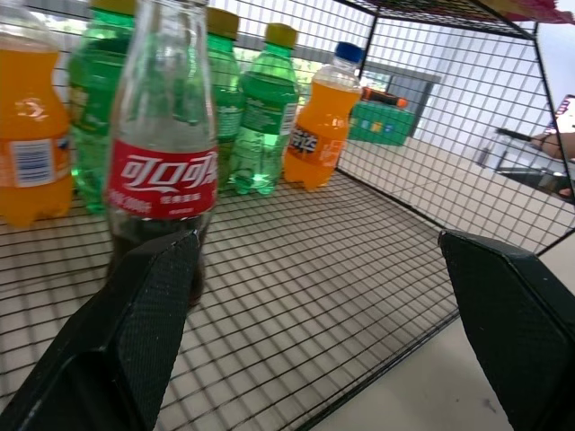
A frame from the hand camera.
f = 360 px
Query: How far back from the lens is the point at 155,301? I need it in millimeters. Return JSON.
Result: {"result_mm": 71}
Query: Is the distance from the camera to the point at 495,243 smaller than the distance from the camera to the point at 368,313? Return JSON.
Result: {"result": true}
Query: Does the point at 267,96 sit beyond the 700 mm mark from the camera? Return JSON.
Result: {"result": false}
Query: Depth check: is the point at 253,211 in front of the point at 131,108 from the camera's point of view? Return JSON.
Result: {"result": false}
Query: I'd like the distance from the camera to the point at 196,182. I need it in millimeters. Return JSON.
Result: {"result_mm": 161}
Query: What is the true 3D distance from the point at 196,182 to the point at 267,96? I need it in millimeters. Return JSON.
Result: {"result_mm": 179}
